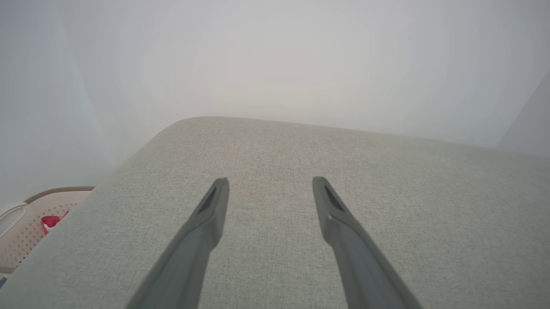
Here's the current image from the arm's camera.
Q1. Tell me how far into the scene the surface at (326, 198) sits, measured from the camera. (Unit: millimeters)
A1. 83 millimeters

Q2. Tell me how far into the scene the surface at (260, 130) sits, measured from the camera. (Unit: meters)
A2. 0.415 meters

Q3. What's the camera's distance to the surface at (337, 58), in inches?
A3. 21.7 inches

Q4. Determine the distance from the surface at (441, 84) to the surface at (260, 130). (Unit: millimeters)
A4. 548 millimeters

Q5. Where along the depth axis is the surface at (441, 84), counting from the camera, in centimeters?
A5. 58.2 centimeters

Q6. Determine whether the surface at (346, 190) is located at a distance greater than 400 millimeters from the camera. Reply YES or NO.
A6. NO

